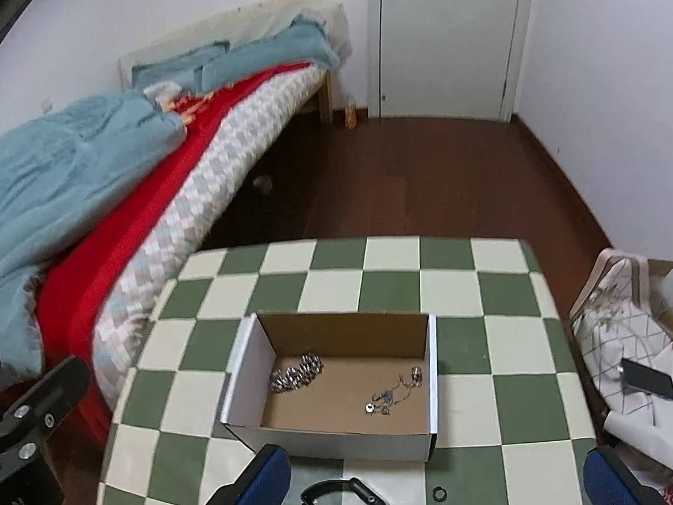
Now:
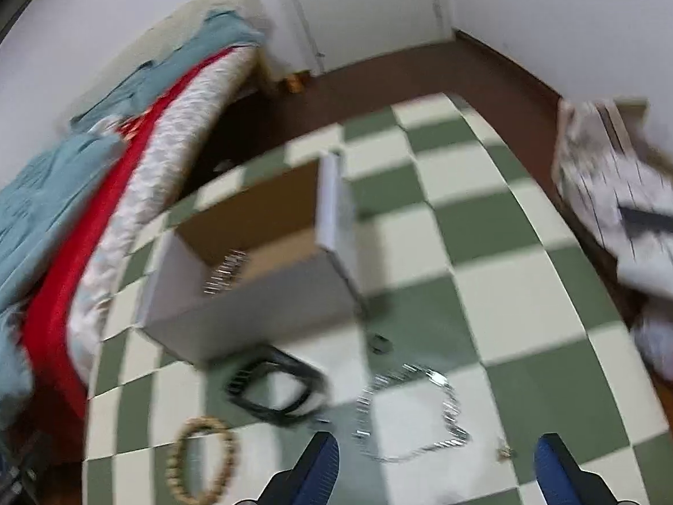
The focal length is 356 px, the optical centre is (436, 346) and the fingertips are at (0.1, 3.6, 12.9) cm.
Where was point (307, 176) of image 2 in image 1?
[407, 325]
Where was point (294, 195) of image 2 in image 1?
[388, 333]
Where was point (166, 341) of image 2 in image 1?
[236, 432]
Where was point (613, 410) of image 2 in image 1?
out of view
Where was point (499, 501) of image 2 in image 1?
out of view
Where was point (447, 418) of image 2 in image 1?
out of view
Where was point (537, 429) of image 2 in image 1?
out of view
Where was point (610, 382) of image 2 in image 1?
out of view
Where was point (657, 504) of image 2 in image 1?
out of view
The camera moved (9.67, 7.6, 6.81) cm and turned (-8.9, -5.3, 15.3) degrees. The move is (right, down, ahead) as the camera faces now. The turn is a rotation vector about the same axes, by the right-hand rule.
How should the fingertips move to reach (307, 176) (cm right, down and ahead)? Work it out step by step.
Same point in image 1: (407, 325)
Lens distortion: too large to triangulate
Depth ≈ 26.0 cm
Right of the camera ≈ -10.8 cm
Down from the camera ≈ -14.3 cm
From the fingertips = (right, down, depth) - fingertips = (-10.8, -14.3, 26.0) - (0.1, 3.6, 12.9) = (-10.9, -17.9, 13.1) cm
Between the fingers? no
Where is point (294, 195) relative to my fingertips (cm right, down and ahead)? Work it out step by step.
Same point in image 1: (388, 333)
Lens distortion: too large to triangulate
Depth ≈ 27.3 cm
Right of the camera ≈ -12.4 cm
Down from the camera ≈ -13.2 cm
From the fingertips = (right, down, depth) - fingertips = (-12.4, -13.2, 27.3) - (0.1, 3.6, 12.9) = (-12.5, -16.8, 14.4) cm
Between the fingers? no
